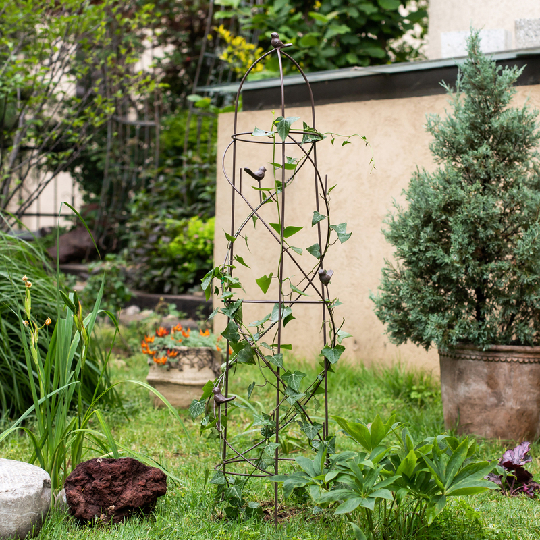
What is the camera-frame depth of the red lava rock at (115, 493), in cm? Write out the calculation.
Opposite edges: (65, 491), (166, 489)
Actual size parallel to the image plane ≈ 38.2 cm
Apparent size = √((166 − 65)² + (491 − 489)²) = 101 px
Focal length ≈ 530 px
Depth = focal length × actual size / apparent size = 530 × 38.2 / 101 = 200.5 cm
